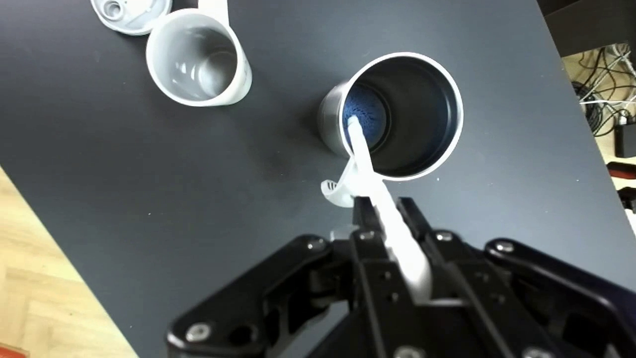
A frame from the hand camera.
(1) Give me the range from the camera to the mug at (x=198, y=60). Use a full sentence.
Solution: As far as I can tell, the mug at (x=198, y=60) is 43.5 centimetres from the camera.
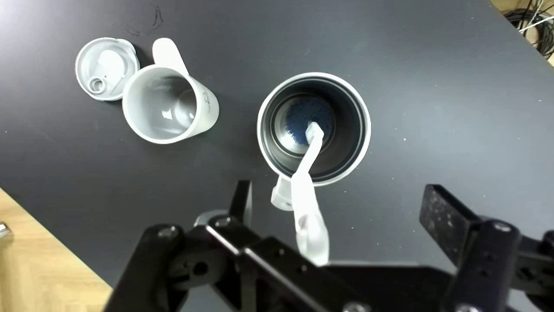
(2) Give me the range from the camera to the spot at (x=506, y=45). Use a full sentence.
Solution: As far as I can tell, the spot at (x=506, y=45) is 43.9 centimetres from the camera.
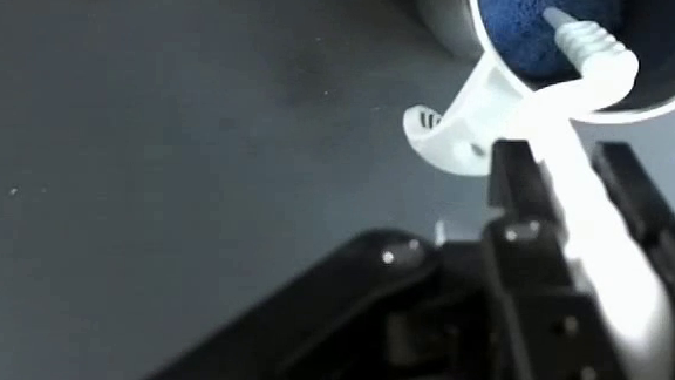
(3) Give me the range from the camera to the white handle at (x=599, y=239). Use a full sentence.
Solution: As far as I can tell, the white handle at (x=599, y=239) is 13.4 centimetres from the camera.
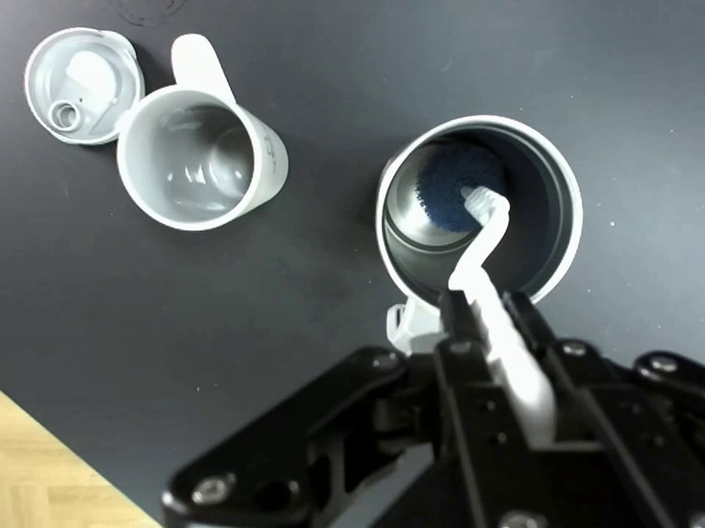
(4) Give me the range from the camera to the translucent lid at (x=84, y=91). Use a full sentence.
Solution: As far as I can tell, the translucent lid at (x=84, y=91) is 43.8 centimetres from the camera.
